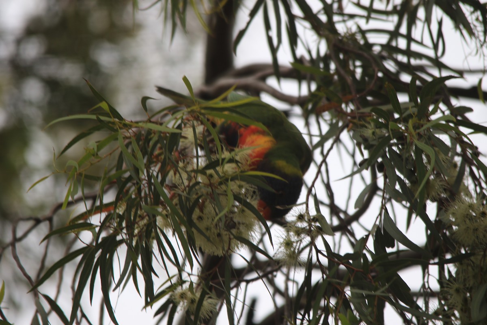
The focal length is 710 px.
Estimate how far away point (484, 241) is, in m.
0.72
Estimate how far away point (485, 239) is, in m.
0.72
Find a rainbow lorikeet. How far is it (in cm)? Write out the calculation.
Location: (266, 149)
Opposite edges: (158, 87), (300, 192)
Size in the image = sqrt((300 - 158)**2 + (192 - 87)**2) = 177 px
Real size ~ 25.2 cm
Depth = focal length * real size / size in the image = 710 * 25.2 / 177 = 101.1 cm
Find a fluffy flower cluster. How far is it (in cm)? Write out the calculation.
Location: (211, 195)
Opposite edges: (188, 126), (231, 250)
Size in the image = sqrt((231 - 188)**2 + (250 - 126)**2) = 131 px
Real size ~ 13.6 cm
Depth = focal length * real size / size in the image = 710 * 13.6 / 131 = 73.7 cm
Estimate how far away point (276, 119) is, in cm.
107.5
